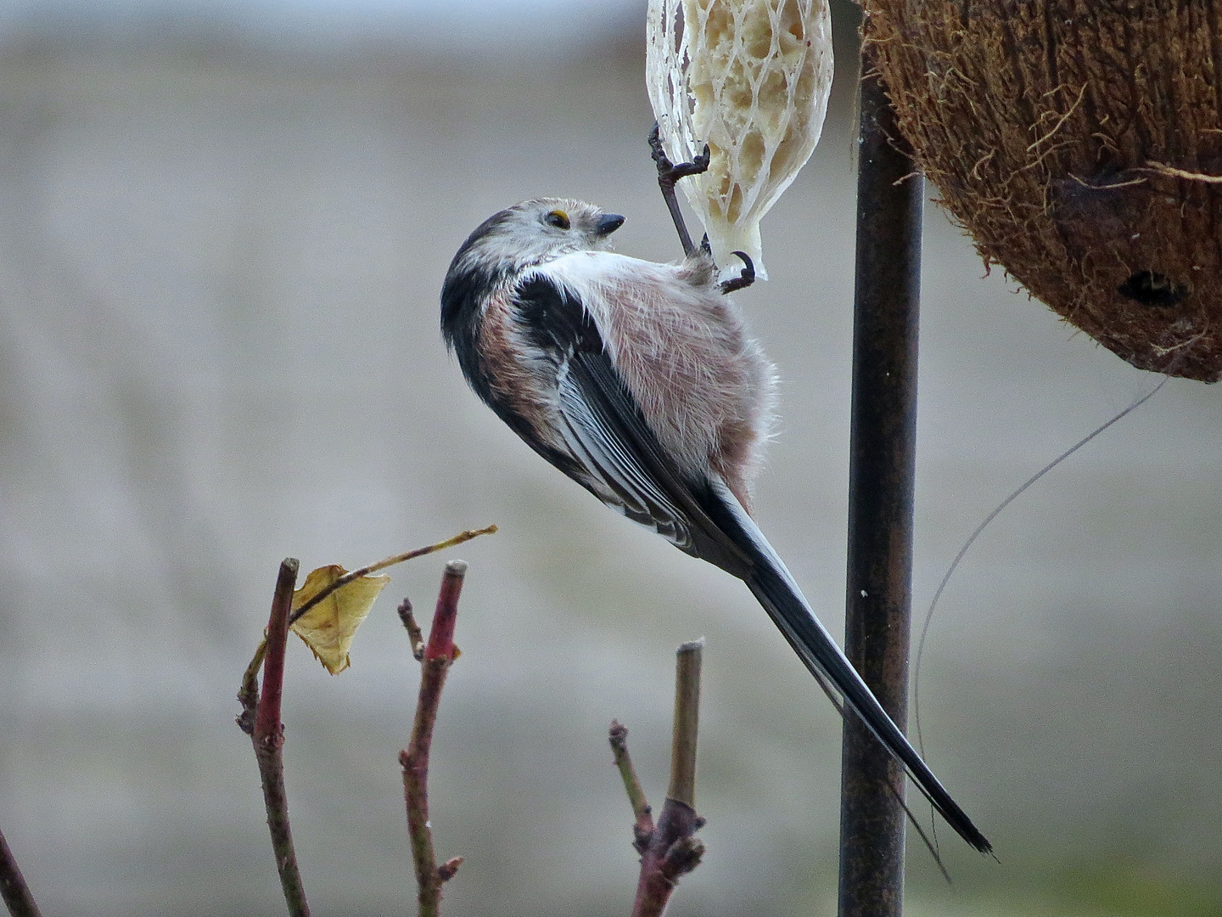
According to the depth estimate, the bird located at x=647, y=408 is 11.2 inches from the camera.
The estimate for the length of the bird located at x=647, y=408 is 5.2 inches.
